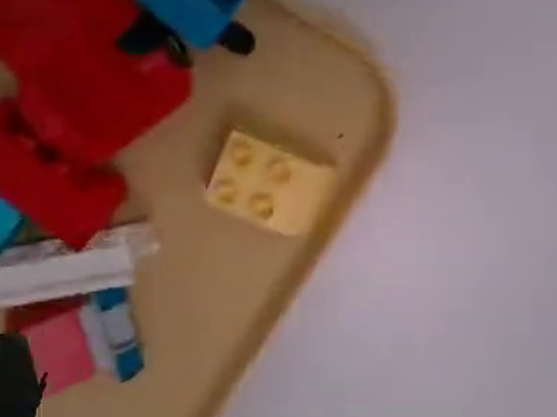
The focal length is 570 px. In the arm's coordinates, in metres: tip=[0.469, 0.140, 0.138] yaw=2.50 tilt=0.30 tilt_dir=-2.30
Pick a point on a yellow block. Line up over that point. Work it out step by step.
Yellow block: at (264, 184)
Where the gripper would land: (304, 187)
Gap right in the image ≈ -0.015 m
Gap up in the image ≈ 0.002 m
Image right, in the arm's axes = (cos(yaw), sin(yaw)) = (cos(2.50), sin(2.50)) = (-0.801, 0.598)
Image up, in the arm's axes = (-sin(yaw), cos(yaw)) = (-0.598, -0.801)
Move = gap right × image right + gap up × image up = -0.015 × (-0.801, 0.598) + 0.002 × (-0.598, -0.801) = (0.011, -0.011) m
Target = tip + move = (0.469, 0.140) + (0.011, -0.011) = (0.480, 0.129) m
Distance to move = √(0.011² + (-0.011)²) = 0.016 m
Already lined up (within 0.02 m)? 0.016 < 0.02, so yes
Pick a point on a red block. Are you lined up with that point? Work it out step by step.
Red block: at (70, 199)
Where the gripper would land: (304, 187)
Gap right in the image ≈ -0.087 m
Gap up in the image ≈ 0.000 m
Image right, in the arm's axes = (cos(yaw), sin(yaw)) = (cos(2.50), sin(2.50)) = (-0.801, 0.598)
Image up, in the arm's axes = (-sin(yaw), cos(yaw)) = (-0.598, -0.801)
Move = gap right × image right + gap up × image up = -0.087 × (-0.801, 0.598) + 0.000 × (-0.598, -0.801) = (0.070, -0.052) m
Target = tip + move = (0.469, 0.140) + (0.070, -0.052) = (0.539, 0.088) m
Distance to move = √(0.070² + (-0.052)²) = 0.087 m
Lined up (within 0.02 m)? 0.087 ≥ 0.02, so no
